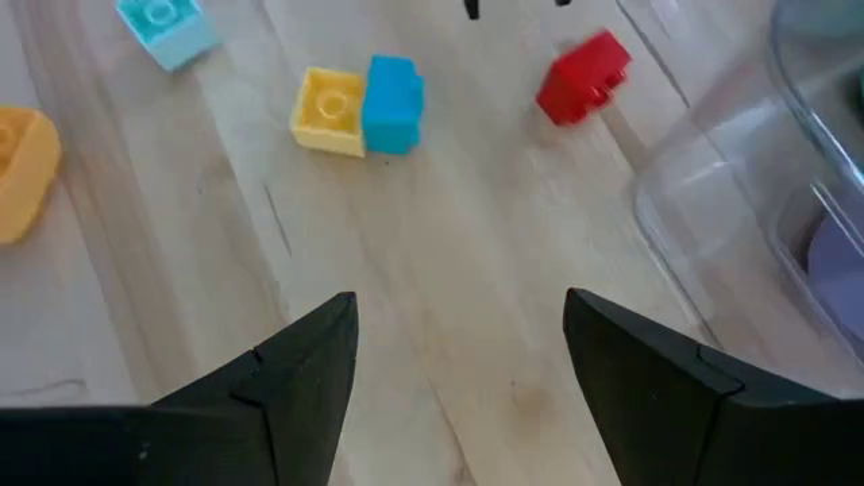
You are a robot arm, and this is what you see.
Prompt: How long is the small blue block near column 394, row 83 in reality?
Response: approx. 4.3 cm

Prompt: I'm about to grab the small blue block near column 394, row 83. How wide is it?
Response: approx. 2.5 cm

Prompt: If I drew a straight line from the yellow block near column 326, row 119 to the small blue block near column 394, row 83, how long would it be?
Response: approx. 3.5 cm

